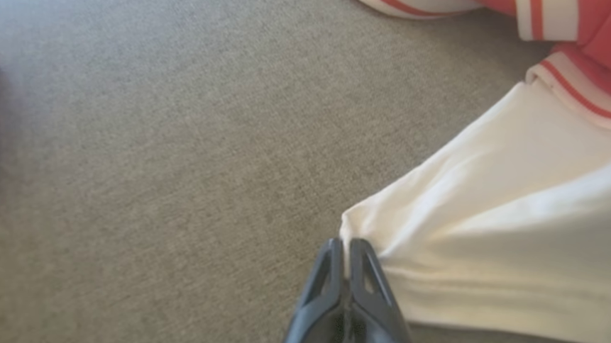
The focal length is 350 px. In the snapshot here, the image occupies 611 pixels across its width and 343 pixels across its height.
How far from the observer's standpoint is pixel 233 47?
0.507ft

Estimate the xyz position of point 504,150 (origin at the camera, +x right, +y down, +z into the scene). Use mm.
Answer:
(60, -7, 100)

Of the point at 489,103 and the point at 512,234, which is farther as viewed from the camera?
the point at 489,103

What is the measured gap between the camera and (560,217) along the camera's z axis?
78mm

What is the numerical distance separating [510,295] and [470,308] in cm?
1.1

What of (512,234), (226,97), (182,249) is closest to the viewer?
(512,234)

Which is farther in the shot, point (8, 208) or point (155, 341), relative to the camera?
point (8, 208)

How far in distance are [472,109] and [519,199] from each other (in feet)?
0.149

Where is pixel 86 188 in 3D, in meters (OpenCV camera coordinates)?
(-0.071, 0.006, 0.120)

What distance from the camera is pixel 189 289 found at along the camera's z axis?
9.7 centimetres

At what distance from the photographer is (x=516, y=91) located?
0.373 feet

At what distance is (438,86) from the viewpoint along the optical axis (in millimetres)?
129

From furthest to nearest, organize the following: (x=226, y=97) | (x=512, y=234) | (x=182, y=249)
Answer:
1. (x=226, y=97)
2. (x=182, y=249)
3. (x=512, y=234)

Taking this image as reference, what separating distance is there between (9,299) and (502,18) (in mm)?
203

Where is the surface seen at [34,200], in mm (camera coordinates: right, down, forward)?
(-87, 10, 120)

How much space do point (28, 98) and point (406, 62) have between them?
0.150 meters

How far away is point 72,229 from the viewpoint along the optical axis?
112 mm

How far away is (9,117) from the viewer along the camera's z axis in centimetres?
14.5

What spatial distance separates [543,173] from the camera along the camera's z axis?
9.6cm

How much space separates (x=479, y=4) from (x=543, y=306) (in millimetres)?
114

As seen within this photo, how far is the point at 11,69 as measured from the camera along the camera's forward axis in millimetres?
166

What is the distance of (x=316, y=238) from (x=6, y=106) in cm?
13.8

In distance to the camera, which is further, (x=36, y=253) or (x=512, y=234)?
(x=36, y=253)
